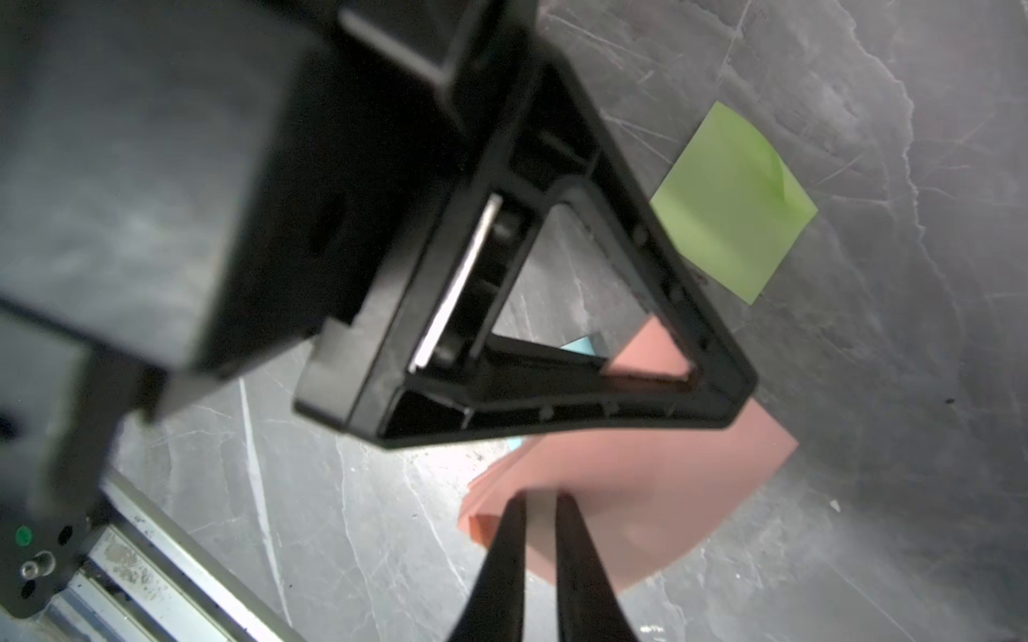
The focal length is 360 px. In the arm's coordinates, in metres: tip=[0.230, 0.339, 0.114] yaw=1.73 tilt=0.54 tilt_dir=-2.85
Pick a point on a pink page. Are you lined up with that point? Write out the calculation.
Pink page: at (655, 484)
Going straight down, the gripper lands at: (546, 427)
Error right in the image ≈ 0.030 m
Error up in the image ≈ 0.010 m (measured in the arm's xy plane; from this camera angle, the point appears below the landing spot)
Image right, in the arm's axes = (cos(yaw), sin(yaw)) = (cos(1.73), sin(1.73)) = (-0.159, 0.987)
Image up, in the arm's axes = (-sin(yaw), cos(yaw)) = (-0.987, -0.159)
Move = error right × image right + error up × image up = 0.030 × (-0.159, 0.987) + 0.010 × (-0.987, -0.159) = (-0.015, 0.028) m
New position = tip + move = (0.230, 0.339) + (-0.015, 0.028) = (0.215, 0.367) m
Distance to move = √((-0.015)² + 0.028²) = 0.032 m
Lined up (within 0.02 m)? 0.032 ≥ 0.02, so no
